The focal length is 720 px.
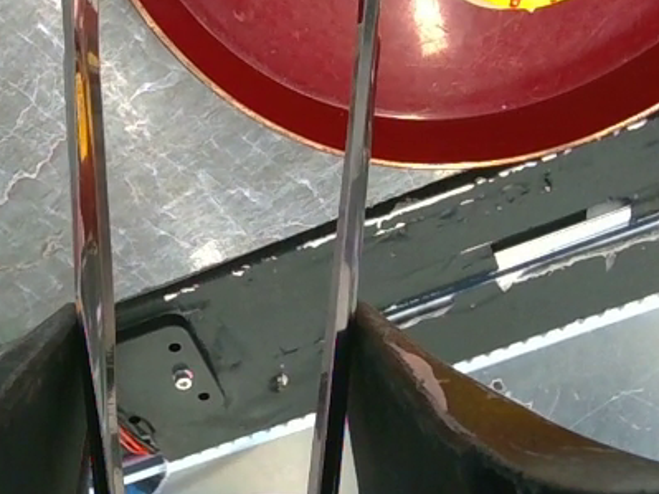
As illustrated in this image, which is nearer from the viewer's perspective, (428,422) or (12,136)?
(428,422)

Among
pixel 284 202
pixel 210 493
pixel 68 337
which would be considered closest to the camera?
pixel 68 337

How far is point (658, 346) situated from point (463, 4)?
0.852 feet

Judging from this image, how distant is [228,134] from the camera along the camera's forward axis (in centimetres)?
29.8

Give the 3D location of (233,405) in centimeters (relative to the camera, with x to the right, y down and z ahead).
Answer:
(-5.3, 8.7, 39.3)

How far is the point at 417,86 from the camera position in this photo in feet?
0.994

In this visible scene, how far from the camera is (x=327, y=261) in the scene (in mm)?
352

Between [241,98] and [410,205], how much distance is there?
4.48 inches

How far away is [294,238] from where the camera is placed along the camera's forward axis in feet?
1.125

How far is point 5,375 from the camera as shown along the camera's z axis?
3.76 inches

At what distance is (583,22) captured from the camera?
0.996 ft

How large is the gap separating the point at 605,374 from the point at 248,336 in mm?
221

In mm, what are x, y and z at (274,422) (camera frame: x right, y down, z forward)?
(-32, 98, 405)

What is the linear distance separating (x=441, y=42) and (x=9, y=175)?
0.186 metres

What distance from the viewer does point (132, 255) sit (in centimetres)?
32.3

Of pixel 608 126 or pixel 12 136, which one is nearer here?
pixel 12 136

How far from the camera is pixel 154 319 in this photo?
34.9cm

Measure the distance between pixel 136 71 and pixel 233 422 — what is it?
21.1cm

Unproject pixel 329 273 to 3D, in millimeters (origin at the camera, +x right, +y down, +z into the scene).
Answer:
(-1, 13, 356)

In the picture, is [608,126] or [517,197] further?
[517,197]

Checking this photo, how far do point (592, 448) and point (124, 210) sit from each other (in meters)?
0.259

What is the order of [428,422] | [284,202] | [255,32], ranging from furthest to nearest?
1. [284,202]
2. [255,32]
3. [428,422]

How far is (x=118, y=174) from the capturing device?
0.297m
